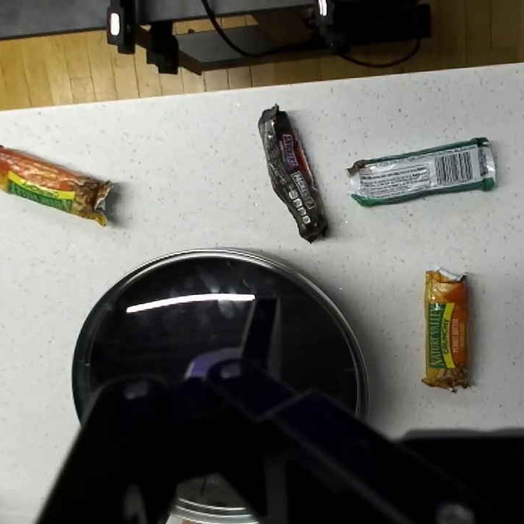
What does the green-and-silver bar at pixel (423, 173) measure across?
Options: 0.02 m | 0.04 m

0.04 m

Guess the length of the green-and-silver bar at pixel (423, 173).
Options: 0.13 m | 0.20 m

0.13 m

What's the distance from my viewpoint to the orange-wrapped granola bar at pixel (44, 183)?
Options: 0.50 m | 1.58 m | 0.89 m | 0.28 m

0.50 m

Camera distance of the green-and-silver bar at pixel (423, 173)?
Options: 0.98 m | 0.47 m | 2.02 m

0.47 m

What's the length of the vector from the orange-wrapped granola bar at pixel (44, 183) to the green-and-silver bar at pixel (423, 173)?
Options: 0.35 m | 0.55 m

0.35 m

